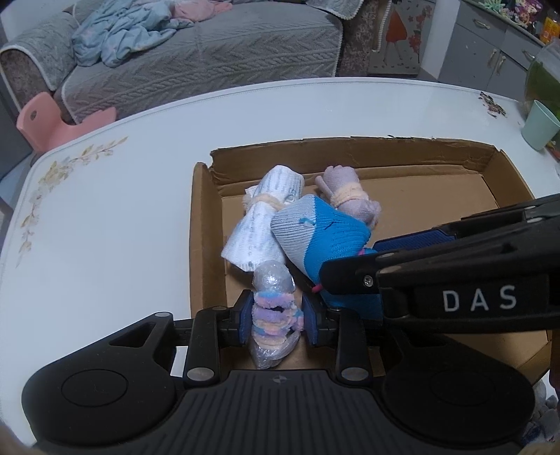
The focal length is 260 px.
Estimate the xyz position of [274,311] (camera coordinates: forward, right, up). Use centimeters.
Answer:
(12.4, -0.1, -3.6)

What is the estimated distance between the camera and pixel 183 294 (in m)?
0.17

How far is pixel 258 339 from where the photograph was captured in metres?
0.12

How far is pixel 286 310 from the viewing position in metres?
0.12

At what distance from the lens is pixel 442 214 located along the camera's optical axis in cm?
18.2

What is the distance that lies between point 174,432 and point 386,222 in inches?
7.27

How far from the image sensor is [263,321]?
12.3cm

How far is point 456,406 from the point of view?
0.04m

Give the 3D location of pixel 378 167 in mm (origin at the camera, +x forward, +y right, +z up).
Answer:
(205, 88, 62)

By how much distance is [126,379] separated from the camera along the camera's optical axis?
50mm

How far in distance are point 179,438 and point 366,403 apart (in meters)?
0.04

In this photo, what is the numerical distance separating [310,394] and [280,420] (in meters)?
0.01

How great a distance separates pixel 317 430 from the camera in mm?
42

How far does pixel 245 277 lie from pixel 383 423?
0.13 m

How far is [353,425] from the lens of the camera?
4.3 cm

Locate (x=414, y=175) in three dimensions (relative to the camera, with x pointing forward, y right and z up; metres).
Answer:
(0.204, 0.124, 0.057)

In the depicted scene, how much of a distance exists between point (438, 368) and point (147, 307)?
17.7 centimetres
